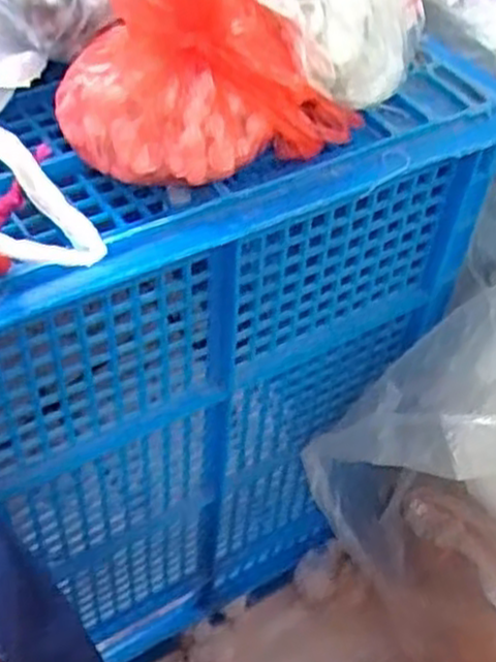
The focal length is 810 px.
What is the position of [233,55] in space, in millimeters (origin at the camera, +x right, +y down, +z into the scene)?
(-8, -151, 450)

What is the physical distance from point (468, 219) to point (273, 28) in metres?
0.211

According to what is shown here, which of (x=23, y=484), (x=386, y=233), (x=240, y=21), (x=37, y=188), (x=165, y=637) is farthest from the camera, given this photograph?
(x=165, y=637)

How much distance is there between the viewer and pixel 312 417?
2.233 feet

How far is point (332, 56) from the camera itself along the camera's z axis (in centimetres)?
47.9

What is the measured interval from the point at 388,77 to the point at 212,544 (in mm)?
437

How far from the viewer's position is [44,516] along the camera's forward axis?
553mm

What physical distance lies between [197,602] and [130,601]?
0.102 metres

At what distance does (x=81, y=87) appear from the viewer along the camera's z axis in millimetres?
437

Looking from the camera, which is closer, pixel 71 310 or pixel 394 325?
pixel 71 310

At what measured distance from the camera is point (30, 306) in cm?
41.4

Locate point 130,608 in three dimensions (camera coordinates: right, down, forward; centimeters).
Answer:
(-10.6, 25.2, 73.0)

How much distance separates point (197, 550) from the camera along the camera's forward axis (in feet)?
2.402

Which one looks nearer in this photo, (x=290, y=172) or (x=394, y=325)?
(x=290, y=172)

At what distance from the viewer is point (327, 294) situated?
1.892ft

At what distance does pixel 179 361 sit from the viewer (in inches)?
20.77

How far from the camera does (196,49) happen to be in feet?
1.453

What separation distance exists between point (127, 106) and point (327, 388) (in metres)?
0.305

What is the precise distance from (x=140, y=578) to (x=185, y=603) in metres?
0.104

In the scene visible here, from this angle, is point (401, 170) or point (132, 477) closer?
point (401, 170)

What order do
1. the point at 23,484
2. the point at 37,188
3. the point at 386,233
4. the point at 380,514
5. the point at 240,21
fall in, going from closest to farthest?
the point at 37,188, the point at 240,21, the point at 23,484, the point at 386,233, the point at 380,514

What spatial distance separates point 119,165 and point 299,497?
42.4 cm

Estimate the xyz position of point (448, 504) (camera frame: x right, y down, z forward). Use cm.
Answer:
(14.4, 12.5, 59.4)
